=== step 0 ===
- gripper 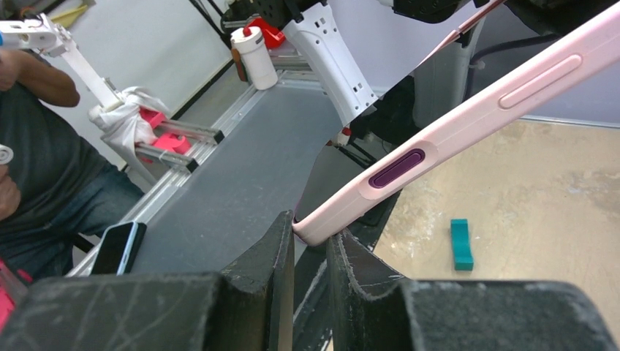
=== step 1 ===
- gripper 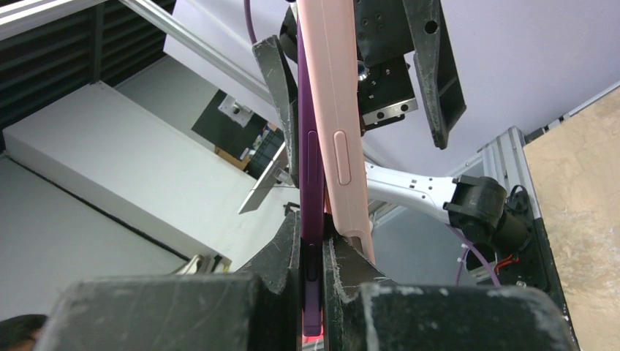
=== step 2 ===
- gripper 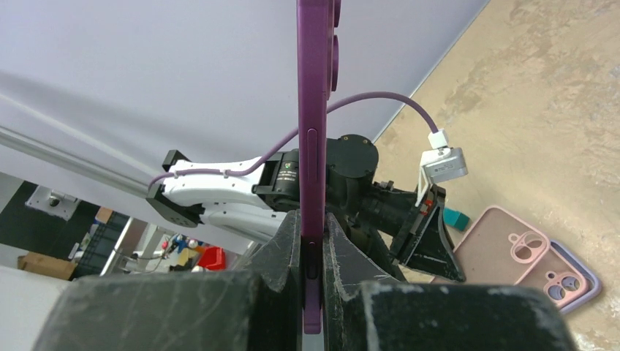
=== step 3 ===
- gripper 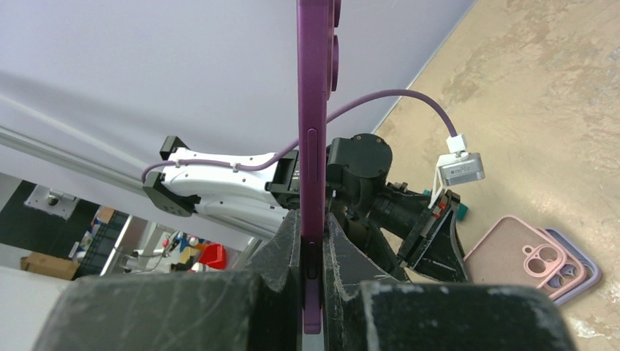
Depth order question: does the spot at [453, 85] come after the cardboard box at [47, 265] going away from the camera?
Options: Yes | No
No
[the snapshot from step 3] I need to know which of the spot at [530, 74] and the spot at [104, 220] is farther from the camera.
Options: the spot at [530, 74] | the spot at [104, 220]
the spot at [104, 220]
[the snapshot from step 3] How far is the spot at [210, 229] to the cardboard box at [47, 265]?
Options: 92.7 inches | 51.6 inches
92.7 inches
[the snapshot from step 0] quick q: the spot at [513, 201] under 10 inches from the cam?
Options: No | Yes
No
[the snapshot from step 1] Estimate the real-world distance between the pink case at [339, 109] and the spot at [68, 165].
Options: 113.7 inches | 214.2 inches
113.7 inches
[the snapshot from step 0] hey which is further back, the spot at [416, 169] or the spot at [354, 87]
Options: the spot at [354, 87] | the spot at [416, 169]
the spot at [354, 87]
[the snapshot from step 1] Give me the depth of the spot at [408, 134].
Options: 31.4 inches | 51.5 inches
31.4 inches
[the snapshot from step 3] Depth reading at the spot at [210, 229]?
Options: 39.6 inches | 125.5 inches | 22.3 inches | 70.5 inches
39.6 inches
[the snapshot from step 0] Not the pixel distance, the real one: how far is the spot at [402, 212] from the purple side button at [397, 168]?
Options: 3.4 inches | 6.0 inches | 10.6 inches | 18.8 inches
18.8 inches
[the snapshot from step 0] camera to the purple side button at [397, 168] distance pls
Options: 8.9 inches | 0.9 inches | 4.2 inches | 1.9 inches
4.2 inches
